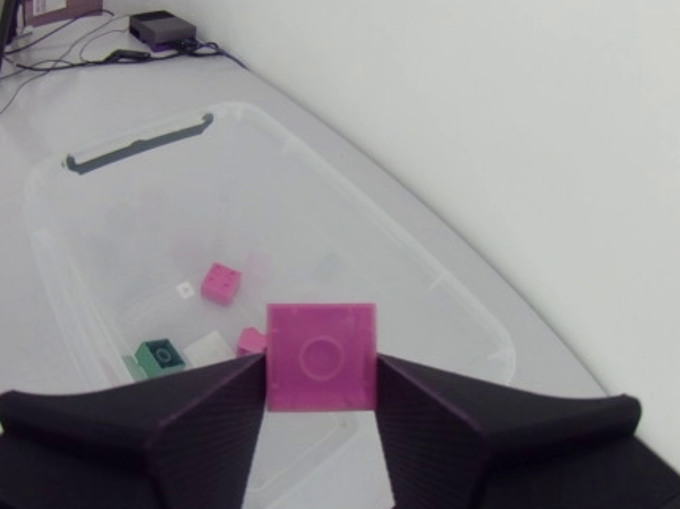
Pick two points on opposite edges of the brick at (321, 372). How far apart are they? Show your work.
True size: about 3.0 cm
Opposite edges: (321, 304), (321, 410)
Size in pixels = 410 - 304 = 106 px
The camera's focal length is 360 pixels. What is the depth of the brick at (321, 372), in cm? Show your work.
Distance from the camera = focal length * true size / size in pixels = 360 * 3.0 / 106 = 10.2 cm
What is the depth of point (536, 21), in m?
0.299
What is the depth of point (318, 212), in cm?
25.2
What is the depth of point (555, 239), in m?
0.415
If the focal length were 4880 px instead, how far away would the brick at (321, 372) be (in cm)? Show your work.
Distance from the camera = focal length * true size / size in pixels = 4880 * 3.0 / 106 = 138.1 cm
